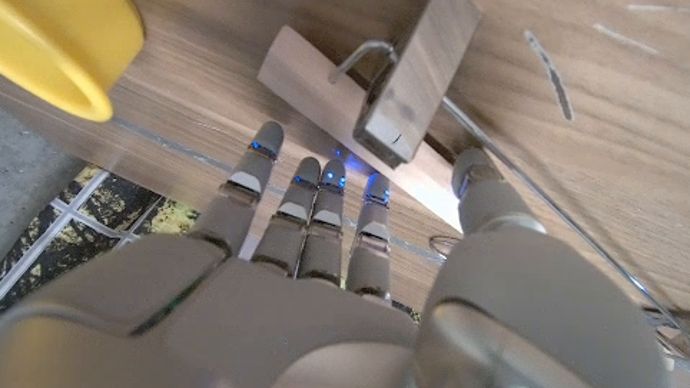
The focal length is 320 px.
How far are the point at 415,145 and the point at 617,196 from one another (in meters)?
0.108

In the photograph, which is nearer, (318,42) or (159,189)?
(318,42)

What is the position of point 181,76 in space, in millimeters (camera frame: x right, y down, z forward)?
(-100, -66, 204)

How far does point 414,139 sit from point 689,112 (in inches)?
3.40

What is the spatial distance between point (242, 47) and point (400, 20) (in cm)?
8.3

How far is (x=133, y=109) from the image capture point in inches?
11.21

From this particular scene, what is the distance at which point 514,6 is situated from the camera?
0.090 meters

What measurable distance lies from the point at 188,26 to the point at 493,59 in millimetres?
141

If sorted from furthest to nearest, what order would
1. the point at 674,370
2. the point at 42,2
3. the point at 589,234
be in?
the point at 674,370, the point at 589,234, the point at 42,2

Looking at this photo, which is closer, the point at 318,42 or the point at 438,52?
the point at 438,52

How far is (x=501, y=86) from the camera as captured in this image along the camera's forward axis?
0.113 m

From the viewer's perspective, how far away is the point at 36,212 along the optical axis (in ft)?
1.876

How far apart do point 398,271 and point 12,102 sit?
21.03 inches

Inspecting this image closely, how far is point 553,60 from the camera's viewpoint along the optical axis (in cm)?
9.8

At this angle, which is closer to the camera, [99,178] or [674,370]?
[674,370]

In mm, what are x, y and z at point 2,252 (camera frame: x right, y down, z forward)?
(-552, 89, 546)

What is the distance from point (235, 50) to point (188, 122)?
0.119 m

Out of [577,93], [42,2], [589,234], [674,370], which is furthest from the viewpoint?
[674,370]

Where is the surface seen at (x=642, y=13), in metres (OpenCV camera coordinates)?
(0.076, -0.043, 0.079)

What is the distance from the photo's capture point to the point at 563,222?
0.531 feet

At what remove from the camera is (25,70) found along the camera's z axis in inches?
6.83

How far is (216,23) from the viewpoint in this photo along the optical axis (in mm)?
151

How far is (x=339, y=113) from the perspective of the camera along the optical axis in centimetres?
13.1
